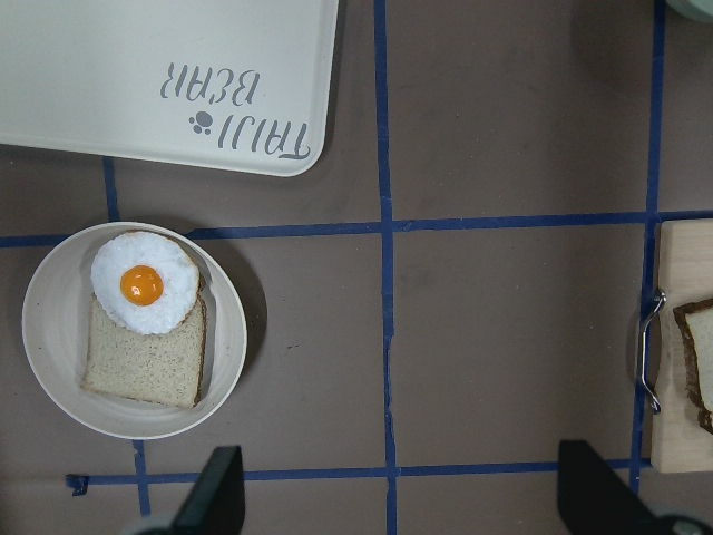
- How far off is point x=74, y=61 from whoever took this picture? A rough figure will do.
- The camera is 44 centimetres from point x=74, y=61.
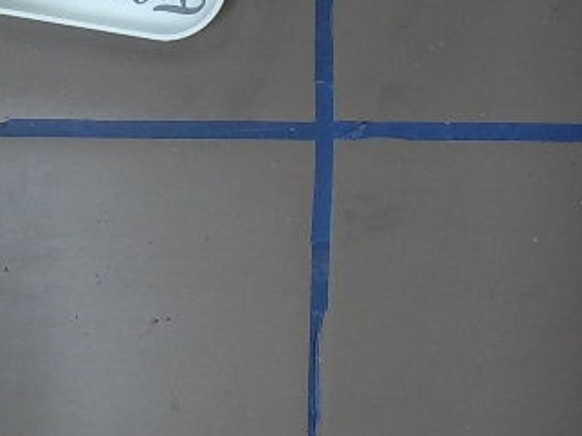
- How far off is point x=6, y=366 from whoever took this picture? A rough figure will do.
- The camera is 48 centimetres from point x=6, y=366.
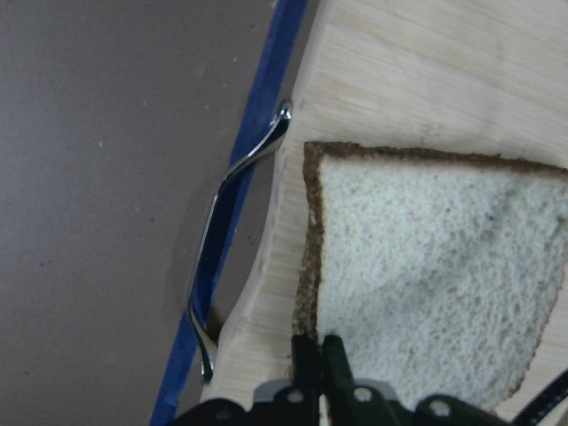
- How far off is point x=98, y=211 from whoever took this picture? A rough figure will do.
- The camera is 15 centimetres from point x=98, y=211.
